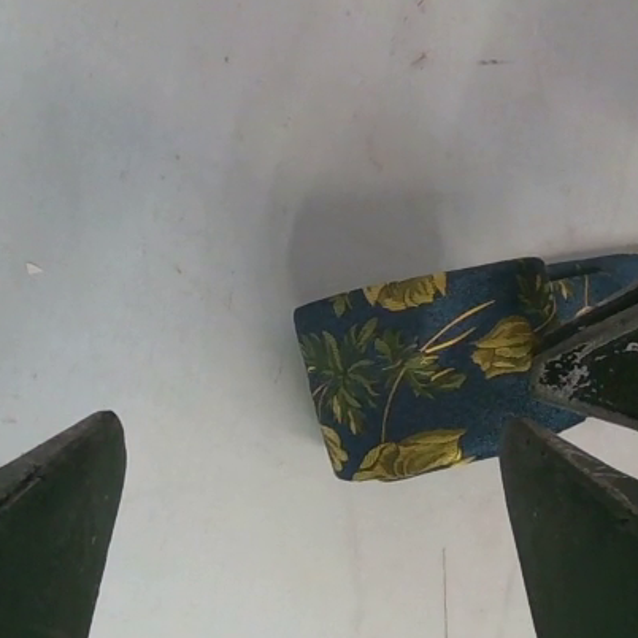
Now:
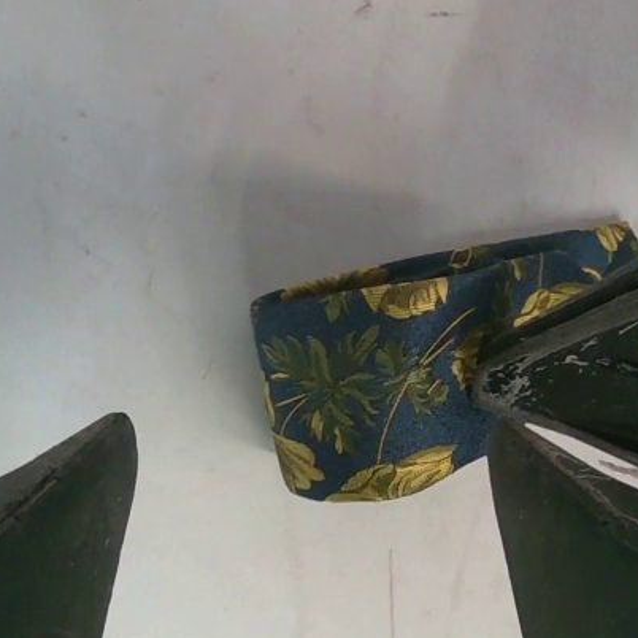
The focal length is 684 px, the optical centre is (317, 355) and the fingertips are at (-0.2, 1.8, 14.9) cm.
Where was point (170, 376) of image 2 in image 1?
[246, 378]
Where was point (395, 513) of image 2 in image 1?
[449, 511]
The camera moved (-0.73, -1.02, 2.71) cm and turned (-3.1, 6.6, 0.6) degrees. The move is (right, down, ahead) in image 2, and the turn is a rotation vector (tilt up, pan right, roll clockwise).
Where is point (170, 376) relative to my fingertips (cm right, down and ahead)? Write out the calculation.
Match in image 1: (246, 378)
Lens distortion: small
Without the rotation = (246, 378) rotated by (3.1, -6.6, -0.6) degrees = (165, 342)
Shift in y = 342 - 376 = -34 px
Pixels from centre = 342 - 355 = -13 px
Depth = (focal length * move down - pixels from centre * move ahead) / shift = (684 * (-1.02) - (-13) * 2.71) / (-34) = (-697.68 - (-35.23)) / (-34) = -662.45 / (-34) = 19.5 cm
Right of the camera = (x - centre x) * depth / focal length = (170 - 317) * 19.5 / 684 = -4.2 cm
Down from the camera = (y - centre y) * depth / focal length = (376 - 355) * 19.5 / 684 = 0.6 cm
From the fingertips = (right, down, depth) - fingertips = (-4.2, 0.6, 19.5) - (-0.2, 1.8, 14.9) = (-4.0, -1.2, 4.6) cm
If I closed now, would that point be between the fingertips? no
